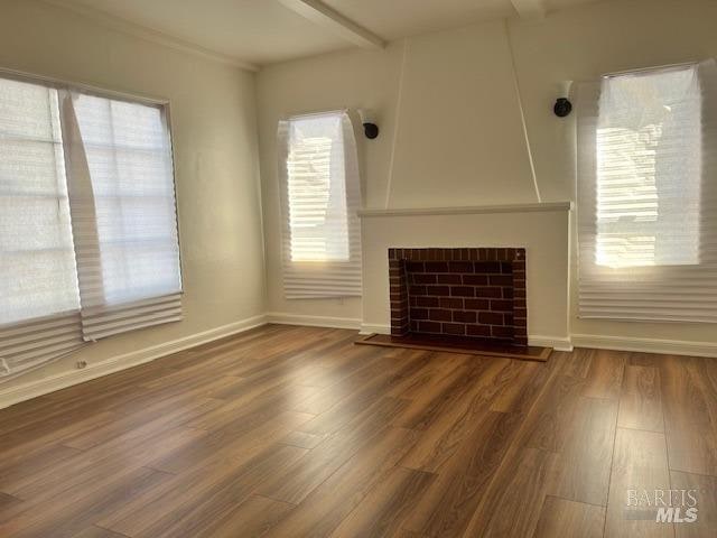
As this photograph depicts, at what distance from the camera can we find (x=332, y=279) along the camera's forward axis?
15.9 ft

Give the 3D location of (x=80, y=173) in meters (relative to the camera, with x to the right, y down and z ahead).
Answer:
(-1.83, -0.63, 3.47)

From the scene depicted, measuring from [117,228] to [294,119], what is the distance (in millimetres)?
1928

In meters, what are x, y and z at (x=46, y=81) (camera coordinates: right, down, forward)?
(-1.94, -1.17, 3.29)

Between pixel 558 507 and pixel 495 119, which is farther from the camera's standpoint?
pixel 495 119

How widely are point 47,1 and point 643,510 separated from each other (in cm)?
410

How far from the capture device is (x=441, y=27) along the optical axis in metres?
4.10

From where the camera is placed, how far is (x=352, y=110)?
4613 millimetres

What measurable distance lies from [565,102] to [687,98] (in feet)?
2.47

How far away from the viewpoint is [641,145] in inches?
143

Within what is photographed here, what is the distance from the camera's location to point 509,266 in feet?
13.6

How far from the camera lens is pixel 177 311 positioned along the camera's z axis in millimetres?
4254

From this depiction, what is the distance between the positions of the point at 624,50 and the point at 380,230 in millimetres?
2190

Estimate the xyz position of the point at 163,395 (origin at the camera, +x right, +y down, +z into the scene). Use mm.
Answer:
(-1202, 775, 3254)

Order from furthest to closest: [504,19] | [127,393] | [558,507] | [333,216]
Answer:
1. [333,216]
2. [504,19]
3. [127,393]
4. [558,507]

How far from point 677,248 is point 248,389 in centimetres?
298

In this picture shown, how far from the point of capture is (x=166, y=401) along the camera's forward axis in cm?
313

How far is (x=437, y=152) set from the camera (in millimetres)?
4297

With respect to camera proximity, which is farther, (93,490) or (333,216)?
(333,216)

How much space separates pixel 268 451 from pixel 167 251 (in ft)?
7.42

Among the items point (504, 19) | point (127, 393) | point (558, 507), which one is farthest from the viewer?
point (504, 19)

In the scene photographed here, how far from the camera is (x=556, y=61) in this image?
3863 millimetres

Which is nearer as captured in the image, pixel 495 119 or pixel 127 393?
pixel 127 393
